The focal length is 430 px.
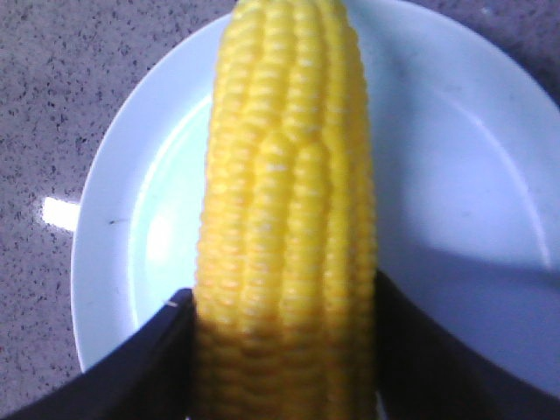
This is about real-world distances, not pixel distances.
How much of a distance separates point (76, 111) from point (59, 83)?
0.02 meters

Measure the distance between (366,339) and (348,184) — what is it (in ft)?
0.11

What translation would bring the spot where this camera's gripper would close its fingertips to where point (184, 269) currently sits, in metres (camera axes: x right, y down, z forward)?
(-0.041, -0.004, 0.057)

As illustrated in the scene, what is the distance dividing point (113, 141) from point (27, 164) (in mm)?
88

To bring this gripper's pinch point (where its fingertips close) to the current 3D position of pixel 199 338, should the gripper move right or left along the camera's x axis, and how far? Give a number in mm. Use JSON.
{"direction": "left", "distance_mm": 18}

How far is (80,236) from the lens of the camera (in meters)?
0.18

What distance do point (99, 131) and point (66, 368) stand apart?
0.374 ft

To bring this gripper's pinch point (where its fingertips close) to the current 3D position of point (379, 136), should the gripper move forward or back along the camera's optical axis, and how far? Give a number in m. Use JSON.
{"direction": "forward", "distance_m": 0.026}

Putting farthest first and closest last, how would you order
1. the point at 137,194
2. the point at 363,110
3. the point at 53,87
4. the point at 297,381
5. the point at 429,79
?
the point at 53,87 > the point at 137,194 > the point at 429,79 > the point at 363,110 > the point at 297,381

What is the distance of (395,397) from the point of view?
65mm

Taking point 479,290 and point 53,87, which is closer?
point 479,290

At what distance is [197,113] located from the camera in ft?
0.57

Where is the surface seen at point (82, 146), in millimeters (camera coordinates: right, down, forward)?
(-96, -26, 214)

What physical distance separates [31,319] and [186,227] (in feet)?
0.37

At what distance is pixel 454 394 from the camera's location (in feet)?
0.22

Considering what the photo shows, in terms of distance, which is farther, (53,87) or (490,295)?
(53,87)

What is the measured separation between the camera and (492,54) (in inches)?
4.31

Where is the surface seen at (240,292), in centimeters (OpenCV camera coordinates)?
(-0.8, 2.0, 9.1)

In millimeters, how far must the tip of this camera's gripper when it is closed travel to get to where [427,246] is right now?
49

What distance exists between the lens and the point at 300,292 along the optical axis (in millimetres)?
89

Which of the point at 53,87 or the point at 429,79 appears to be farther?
the point at 53,87

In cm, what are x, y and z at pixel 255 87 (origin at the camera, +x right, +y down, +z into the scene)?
(-0.5, -2.6, 10.0)

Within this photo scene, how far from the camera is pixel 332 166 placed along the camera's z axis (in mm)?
96

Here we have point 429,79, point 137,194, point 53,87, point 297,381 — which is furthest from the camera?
point 53,87

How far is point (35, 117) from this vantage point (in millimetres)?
234

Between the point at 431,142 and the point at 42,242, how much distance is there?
195mm

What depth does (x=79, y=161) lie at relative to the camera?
21.4cm
